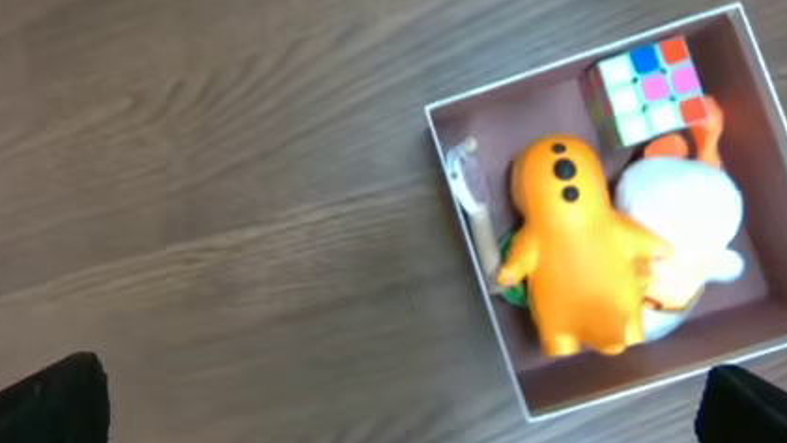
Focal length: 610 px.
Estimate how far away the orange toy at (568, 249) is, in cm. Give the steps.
Physical size ≈ 12.4 cm
Edges: (512, 177), (639, 340)
Size in pixels = √((639 − 512)² + (340 − 177)²) = 207 px
Distance from the camera = focal length × physical size / size in pixels = 610 × 12.4 / 207 = 36.5 cm
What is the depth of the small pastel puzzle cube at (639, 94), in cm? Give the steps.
Physical size ≈ 6.5 cm
Edges: (593, 111), (695, 75)
Size in pixels = √((695 − 593)² + (111 − 75)²) = 108 px
Distance from the camera = focal length × physical size / size in pixels = 610 × 6.5 / 108 = 36.7 cm
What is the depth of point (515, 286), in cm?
38.8
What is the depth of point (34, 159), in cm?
47.0
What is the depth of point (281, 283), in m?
0.451
